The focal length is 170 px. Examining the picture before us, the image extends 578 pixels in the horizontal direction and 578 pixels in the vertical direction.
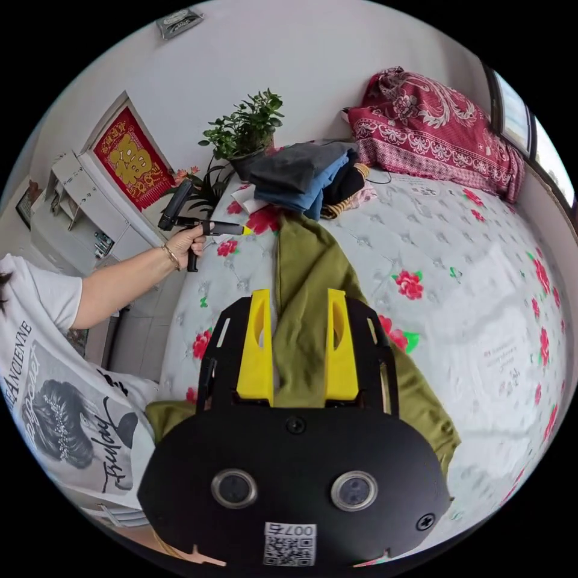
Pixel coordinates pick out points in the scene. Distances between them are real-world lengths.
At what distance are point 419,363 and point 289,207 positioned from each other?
0.449 meters

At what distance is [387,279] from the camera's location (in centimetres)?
31.5

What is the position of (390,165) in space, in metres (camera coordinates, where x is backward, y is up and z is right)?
(-0.475, 0.510, 0.395)

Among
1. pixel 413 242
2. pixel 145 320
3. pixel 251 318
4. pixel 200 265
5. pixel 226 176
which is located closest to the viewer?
pixel 251 318

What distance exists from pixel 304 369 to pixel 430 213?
563 millimetres

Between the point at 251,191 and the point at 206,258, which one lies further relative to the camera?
the point at 251,191

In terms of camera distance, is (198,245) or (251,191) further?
(251,191)

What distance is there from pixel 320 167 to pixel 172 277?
176.6 cm

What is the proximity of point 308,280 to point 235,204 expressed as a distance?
0.473m

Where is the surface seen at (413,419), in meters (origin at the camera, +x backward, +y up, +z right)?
(-0.184, -0.203, 0.201)

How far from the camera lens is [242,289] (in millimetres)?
380

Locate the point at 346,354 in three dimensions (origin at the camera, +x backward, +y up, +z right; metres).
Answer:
(-0.072, -0.027, 0.026)

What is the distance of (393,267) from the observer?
0.325 metres

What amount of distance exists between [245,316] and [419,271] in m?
0.383

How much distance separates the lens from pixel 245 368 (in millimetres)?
67

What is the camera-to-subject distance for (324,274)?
0.327m

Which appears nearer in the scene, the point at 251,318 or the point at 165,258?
the point at 251,318

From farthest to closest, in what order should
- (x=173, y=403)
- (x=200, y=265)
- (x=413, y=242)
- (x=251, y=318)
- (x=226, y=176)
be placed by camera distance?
(x=226, y=176) > (x=200, y=265) > (x=413, y=242) > (x=173, y=403) > (x=251, y=318)

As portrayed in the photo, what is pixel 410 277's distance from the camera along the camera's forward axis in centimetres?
30.5

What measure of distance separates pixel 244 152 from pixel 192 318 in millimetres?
649

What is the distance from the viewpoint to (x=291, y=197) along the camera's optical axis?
369 millimetres

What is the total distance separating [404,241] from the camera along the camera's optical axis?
0.348m

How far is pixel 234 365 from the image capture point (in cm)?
6.8
